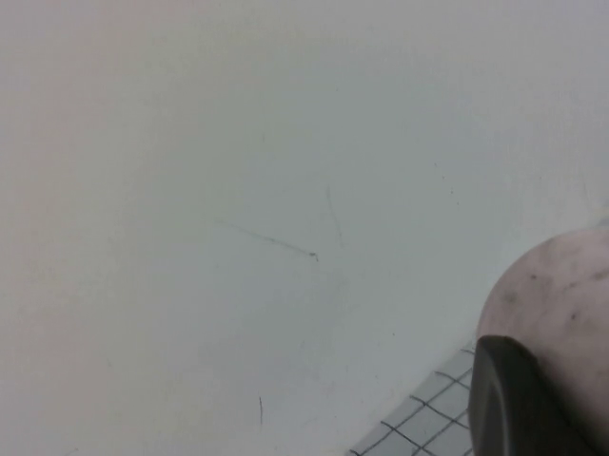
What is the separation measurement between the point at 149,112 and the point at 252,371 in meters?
0.235

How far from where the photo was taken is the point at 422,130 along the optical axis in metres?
0.555

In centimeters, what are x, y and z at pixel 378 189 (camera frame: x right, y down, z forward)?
(6.7, -4.1, 54.1)

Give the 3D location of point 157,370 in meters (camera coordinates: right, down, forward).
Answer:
(-0.117, 0.108, 0.456)

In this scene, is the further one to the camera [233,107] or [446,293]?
[446,293]

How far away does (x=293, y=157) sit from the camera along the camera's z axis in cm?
49.0

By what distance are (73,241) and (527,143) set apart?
0.494 m

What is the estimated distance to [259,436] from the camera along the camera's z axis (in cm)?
52.3

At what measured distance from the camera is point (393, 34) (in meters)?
0.513

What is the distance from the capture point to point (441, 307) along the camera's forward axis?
2.086 ft

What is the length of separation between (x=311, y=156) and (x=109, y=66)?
6.91 inches

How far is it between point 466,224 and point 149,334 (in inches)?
14.01

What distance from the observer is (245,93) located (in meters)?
0.459

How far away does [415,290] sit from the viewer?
0.603 meters

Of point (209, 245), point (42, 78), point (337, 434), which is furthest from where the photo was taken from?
point (337, 434)

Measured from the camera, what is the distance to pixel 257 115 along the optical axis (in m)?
0.467

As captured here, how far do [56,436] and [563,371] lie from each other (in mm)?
404

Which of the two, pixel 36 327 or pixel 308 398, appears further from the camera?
pixel 308 398

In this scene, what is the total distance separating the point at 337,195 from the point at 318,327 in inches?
4.93

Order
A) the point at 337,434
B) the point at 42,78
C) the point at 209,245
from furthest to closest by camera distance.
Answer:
the point at 337,434, the point at 209,245, the point at 42,78

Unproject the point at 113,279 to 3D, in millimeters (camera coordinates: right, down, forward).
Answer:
(-142, 34, 429)

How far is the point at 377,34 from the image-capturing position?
505 millimetres
